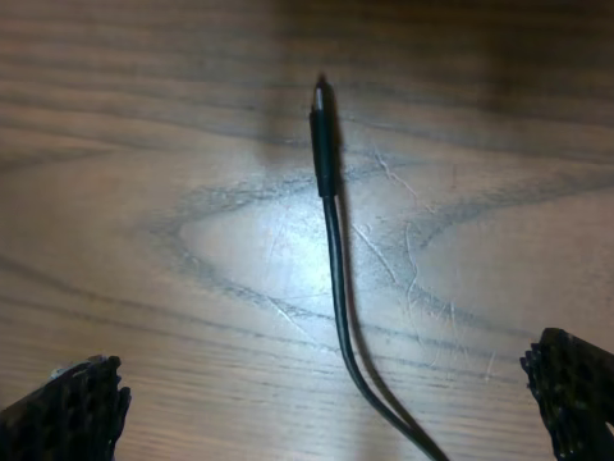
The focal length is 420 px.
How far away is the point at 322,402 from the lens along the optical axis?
0.649 feet

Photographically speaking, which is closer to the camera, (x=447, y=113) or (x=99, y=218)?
(x=447, y=113)

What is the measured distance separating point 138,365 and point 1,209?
3.76 inches

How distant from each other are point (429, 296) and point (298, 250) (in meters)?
0.06

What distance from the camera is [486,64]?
0.13m

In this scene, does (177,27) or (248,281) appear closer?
(177,27)

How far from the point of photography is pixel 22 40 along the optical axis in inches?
6.01

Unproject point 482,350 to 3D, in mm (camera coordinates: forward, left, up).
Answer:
(174, -74, -50)

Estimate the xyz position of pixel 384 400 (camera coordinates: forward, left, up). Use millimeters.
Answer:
(192, -36, -78)

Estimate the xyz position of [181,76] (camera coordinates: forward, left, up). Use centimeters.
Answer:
(14.9, 4.5, 5.5)

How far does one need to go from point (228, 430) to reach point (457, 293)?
0.450 feet

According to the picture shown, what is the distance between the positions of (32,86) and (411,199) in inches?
5.94

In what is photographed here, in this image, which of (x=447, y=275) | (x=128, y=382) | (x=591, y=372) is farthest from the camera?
(x=128, y=382)

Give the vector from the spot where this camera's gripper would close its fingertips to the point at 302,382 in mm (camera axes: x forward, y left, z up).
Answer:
(100, 2, -37)

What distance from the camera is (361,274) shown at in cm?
16.9

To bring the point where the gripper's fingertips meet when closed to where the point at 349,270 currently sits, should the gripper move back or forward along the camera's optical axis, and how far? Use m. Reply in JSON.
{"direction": "forward", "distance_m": 0.074}

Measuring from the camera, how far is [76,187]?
0.569 feet

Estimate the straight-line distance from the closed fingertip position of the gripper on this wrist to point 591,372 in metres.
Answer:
0.06

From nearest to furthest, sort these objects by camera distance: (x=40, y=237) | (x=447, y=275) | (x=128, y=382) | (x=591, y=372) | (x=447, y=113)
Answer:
(x=591, y=372), (x=447, y=113), (x=447, y=275), (x=40, y=237), (x=128, y=382)

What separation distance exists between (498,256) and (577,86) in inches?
2.49

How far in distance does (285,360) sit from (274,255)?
0.05m

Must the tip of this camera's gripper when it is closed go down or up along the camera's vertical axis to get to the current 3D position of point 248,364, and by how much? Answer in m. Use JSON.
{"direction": "down", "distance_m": 0.028}

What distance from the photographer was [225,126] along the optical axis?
0.15 m

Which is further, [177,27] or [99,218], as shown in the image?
[99,218]

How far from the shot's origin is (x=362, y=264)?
0.548 ft

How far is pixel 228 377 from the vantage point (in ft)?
0.66

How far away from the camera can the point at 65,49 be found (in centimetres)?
15.1
